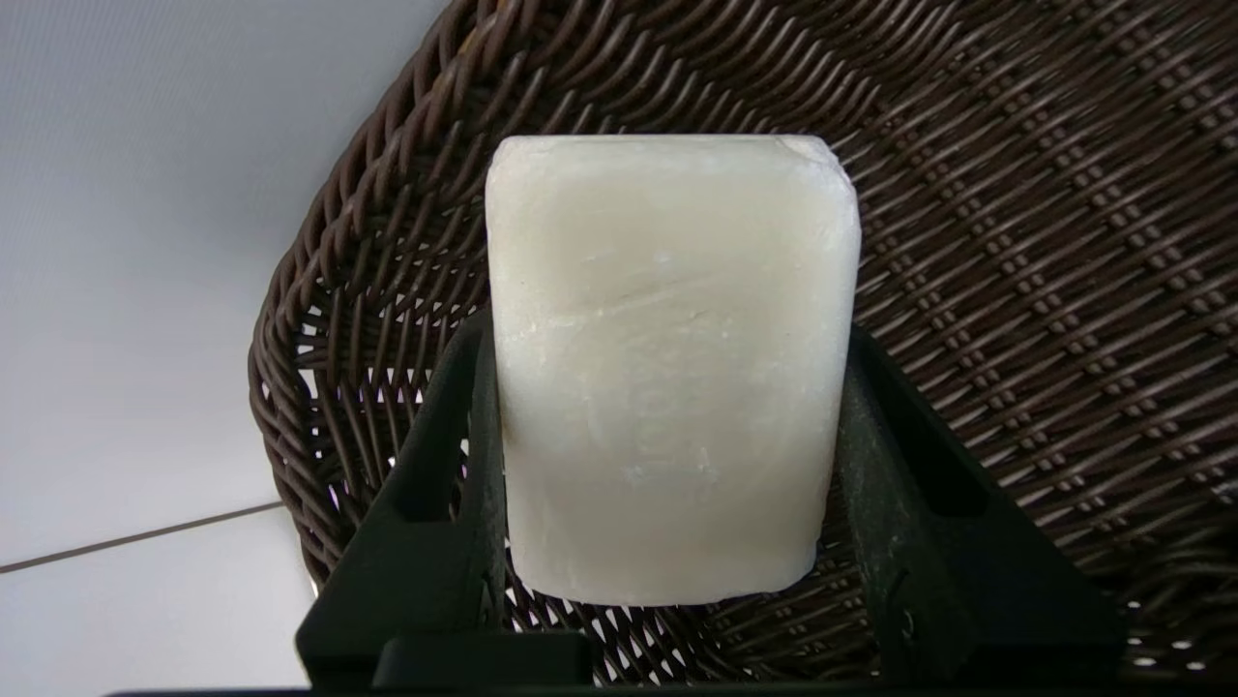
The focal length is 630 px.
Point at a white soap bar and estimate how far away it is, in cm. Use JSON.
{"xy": [677, 238], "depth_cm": 10.0}
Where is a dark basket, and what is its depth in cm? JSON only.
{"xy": [1025, 122], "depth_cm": 14.8}
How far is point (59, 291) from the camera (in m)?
0.163
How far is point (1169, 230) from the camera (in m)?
0.134
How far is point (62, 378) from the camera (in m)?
0.193
